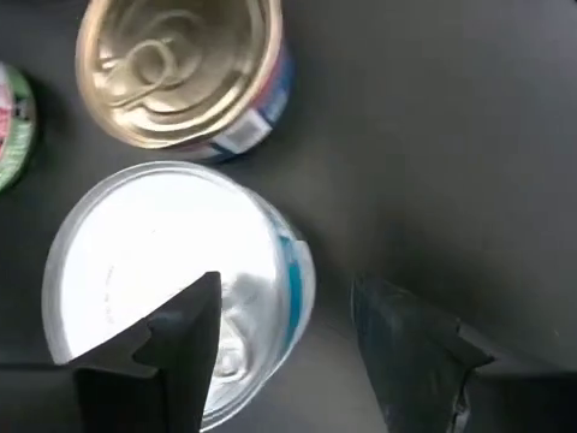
relative depth pixel (465, 93) wrt pixel (267, 354): 5.0 cm
pixel (0, 326) depth from viewpoint: 21.0 cm
pixel (316, 101) or pixel (230, 284) nearer camera: Pixel (230, 284)
pixel (539, 355) distance from lens: 15.6 cm
sensor-to-pixel (482, 259) distance: 16.3 cm
